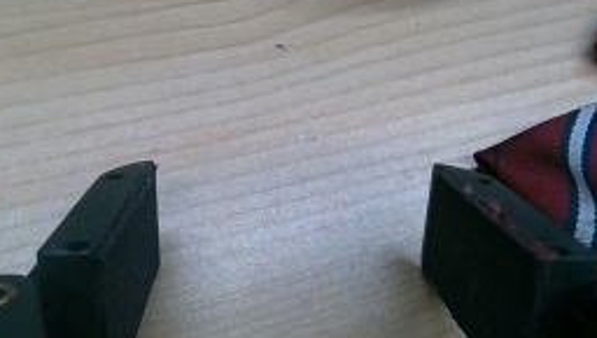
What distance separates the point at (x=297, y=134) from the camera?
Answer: 13 centimeters
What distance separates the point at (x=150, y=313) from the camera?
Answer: 10 centimeters
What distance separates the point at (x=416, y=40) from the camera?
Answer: 15 centimeters
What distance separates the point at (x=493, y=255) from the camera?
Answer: 8 centimeters
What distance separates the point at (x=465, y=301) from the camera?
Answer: 8 centimeters
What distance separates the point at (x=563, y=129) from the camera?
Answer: 13 centimeters
